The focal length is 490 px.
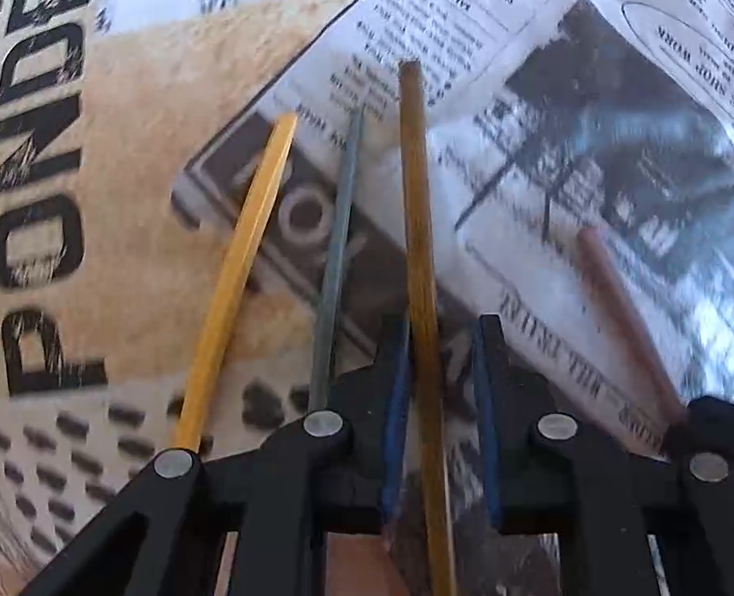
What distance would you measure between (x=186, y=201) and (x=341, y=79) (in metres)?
0.058

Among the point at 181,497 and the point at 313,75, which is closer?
the point at 181,497

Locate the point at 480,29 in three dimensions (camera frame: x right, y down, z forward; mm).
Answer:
(35, -86, 139)

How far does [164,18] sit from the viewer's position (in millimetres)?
136

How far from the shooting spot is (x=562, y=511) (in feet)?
0.235

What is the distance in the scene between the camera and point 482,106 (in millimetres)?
136

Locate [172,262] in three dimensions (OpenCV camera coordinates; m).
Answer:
(-0.055, -0.008, 0.131)

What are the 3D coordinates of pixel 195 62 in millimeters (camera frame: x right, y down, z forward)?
(-56, -70, 135)

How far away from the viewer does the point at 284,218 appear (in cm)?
13.4

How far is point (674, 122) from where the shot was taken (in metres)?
0.138

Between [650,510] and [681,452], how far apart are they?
73mm

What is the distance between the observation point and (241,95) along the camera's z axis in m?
0.135

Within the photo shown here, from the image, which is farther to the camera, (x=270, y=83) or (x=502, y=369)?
(x=270, y=83)

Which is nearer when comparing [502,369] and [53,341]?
[502,369]

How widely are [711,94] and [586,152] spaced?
0.067 meters

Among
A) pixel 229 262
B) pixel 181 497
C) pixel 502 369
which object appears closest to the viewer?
pixel 181 497

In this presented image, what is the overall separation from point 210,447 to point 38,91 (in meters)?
0.129

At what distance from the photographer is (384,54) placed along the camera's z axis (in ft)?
0.450

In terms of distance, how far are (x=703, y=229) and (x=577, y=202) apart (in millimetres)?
49

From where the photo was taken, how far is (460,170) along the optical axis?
13.5 cm

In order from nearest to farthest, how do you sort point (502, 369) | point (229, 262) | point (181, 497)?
point (181, 497)
point (502, 369)
point (229, 262)

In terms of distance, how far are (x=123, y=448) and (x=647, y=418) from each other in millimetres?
156

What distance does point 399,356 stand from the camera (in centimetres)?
11.1
